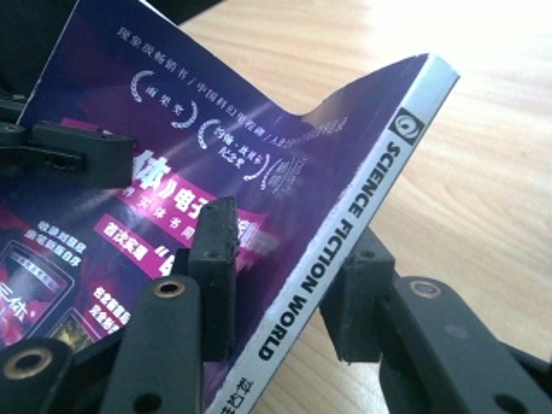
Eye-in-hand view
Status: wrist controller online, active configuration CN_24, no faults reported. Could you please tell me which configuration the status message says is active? The active configuration is CN_24.
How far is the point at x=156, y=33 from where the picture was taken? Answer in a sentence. The depth of the point at x=156, y=33 is 15.2 cm.
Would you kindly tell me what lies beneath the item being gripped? A light wooden surface
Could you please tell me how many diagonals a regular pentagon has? A regular pentagon has five diagonals.
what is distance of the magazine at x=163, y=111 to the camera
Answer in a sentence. The magazine at x=163, y=111 appears at a camera distance of 16.3 cm.
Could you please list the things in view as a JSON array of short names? ["purple magazine", "black gripper fingers", "light wooden surface"]
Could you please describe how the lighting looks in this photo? Bright light falls on the surface at the upper right, while the left side is darker.
